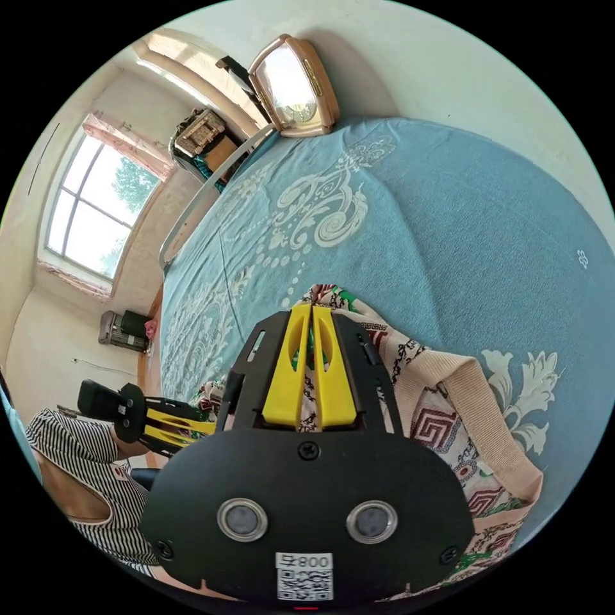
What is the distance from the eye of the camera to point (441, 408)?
130 millimetres

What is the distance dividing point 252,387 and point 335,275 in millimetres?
209

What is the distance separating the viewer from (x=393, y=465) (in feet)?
0.127

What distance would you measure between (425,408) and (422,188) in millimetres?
294

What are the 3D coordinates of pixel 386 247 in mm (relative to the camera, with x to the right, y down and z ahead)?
(102, -86, 215)

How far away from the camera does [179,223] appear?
2.473 feet

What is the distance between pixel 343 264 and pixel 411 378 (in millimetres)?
171

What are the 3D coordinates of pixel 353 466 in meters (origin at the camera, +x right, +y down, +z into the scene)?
(0.013, 0.044, 0.040)

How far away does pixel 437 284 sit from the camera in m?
0.167

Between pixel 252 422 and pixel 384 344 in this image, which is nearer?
pixel 252 422

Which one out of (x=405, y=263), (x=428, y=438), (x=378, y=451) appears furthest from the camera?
(x=405, y=263)

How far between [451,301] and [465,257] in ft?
0.190

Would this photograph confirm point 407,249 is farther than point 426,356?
Yes

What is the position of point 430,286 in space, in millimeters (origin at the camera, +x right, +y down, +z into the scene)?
(134, -29, 171)

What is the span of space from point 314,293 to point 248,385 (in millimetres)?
187

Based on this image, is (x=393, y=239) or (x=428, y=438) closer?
(x=428, y=438)

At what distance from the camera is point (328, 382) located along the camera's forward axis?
0.071 metres

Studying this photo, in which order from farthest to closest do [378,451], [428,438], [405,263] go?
[405,263] → [428,438] → [378,451]

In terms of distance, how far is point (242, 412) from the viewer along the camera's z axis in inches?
2.29

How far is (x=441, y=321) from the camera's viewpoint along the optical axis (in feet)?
0.511

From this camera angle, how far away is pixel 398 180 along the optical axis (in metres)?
0.228

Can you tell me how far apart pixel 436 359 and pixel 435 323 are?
0.044 metres

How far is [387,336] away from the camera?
0.544 ft
